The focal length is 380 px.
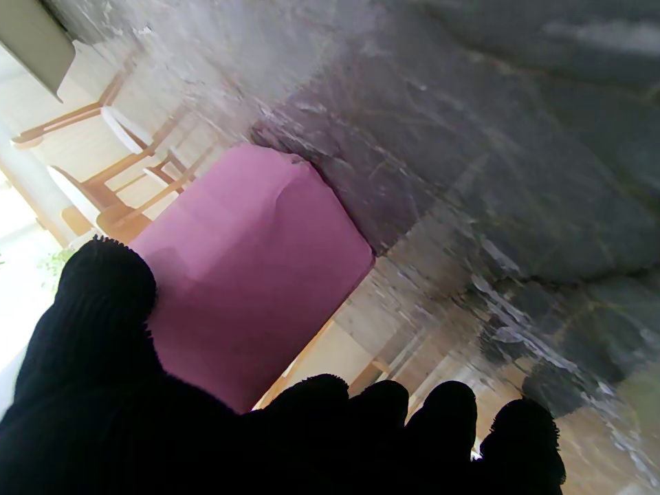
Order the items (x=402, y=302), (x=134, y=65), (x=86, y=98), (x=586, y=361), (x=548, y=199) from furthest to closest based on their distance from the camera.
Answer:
(x=86, y=98)
(x=134, y=65)
(x=402, y=302)
(x=586, y=361)
(x=548, y=199)

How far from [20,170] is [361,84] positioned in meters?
0.685

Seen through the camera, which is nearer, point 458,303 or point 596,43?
point 596,43

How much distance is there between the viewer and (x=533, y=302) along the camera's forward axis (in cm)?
9.0

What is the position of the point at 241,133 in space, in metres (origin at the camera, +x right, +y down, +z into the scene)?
(-0.037, -0.048, 0.159)

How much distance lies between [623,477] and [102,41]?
1.084 ft

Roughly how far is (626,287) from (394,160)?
0.165ft

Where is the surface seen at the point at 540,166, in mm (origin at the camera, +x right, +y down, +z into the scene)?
(32, -12, 58)

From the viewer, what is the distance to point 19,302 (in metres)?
0.429

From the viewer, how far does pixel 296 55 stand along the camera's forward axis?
3.32 inches

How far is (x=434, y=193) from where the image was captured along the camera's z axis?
8.6 centimetres

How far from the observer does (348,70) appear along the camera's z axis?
0.246 feet

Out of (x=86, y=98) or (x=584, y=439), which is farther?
(x=86, y=98)

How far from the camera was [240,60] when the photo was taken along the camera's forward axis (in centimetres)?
10.7

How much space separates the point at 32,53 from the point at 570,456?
411 mm

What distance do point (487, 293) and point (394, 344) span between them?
17.8 cm

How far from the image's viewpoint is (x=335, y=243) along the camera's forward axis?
12.6cm

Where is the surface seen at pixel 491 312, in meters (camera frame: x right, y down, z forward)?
(0.048, 0.019, 0.112)

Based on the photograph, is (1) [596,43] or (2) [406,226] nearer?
(1) [596,43]

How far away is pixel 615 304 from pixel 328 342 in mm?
404

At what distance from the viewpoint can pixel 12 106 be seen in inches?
23.88

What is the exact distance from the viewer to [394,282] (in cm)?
16.0

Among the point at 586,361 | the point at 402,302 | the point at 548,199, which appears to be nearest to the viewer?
the point at 548,199
